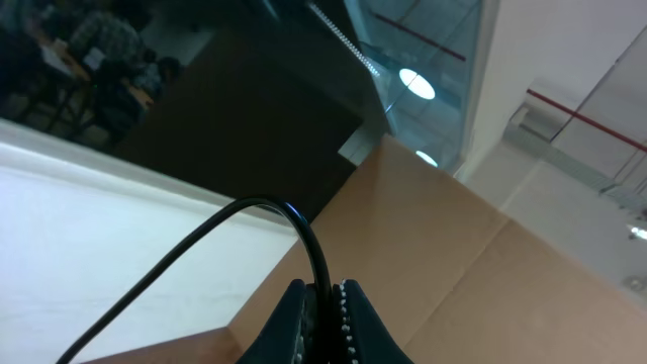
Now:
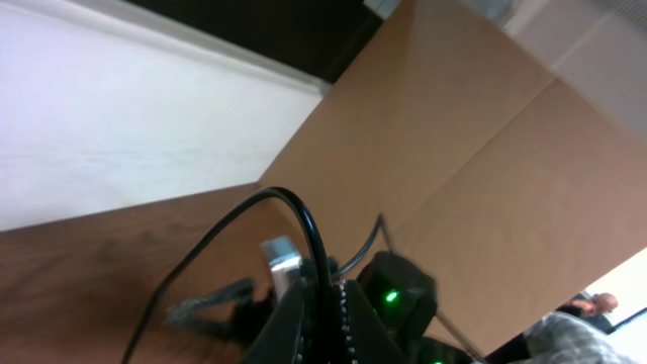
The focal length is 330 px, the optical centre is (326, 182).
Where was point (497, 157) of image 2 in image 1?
[471, 295]
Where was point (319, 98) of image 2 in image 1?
[296, 238]
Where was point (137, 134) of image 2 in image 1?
[109, 281]
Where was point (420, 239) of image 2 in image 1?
out of view
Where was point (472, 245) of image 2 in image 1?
out of view
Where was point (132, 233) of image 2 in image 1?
out of view
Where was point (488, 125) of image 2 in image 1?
[457, 264]
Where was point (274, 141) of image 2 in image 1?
[249, 281]
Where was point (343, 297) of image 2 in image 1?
on the gripper
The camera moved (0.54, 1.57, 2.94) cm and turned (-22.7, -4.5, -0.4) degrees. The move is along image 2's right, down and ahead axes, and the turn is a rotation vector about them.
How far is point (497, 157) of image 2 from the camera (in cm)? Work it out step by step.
Same point in image 1: (471, 295)
Lens distortion: small
Corrected for the turn = (471, 295) rotated by (22.7, 4.5, 0.4) degrees = (494, 163)
Parallax in y = 163 − 157 = 6 px, too small to triangulate
Depth ≈ 81.1 cm
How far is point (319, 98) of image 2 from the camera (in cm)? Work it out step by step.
Same point in image 1: (296, 238)
Lens distortion: small
Corrected for the turn = (296, 238) rotated by (22.7, 4.5, 0.4) degrees = (322, 105)
Parallax in y = 105 − 98 = 7 px, too small to triangulate
Depth ≈ 94.4 cm
